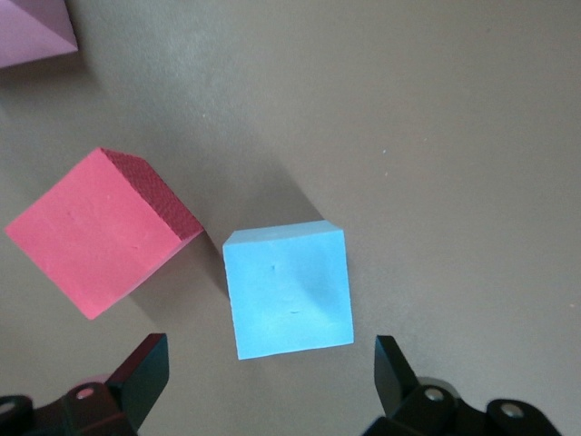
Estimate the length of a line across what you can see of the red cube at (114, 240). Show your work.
Actual size: about 6.2 cm
Edges: (61, 179), (146, 277)
Size in the image = sqrt((146 - 61)^2 + (277 - 179)^2) = 130 px
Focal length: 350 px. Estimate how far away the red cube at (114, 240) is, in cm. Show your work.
Depth = focal length * actual size / size in the image = 350 * 6.2 / 130 = 16.7 cm
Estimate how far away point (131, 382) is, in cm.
11.7
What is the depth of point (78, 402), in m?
0.099
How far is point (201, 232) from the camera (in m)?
0.231
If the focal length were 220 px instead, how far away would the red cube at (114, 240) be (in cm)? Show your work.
Depth = focal length * actual size / size in the image = 220 * 6.2 / 130 = 10.5 cm
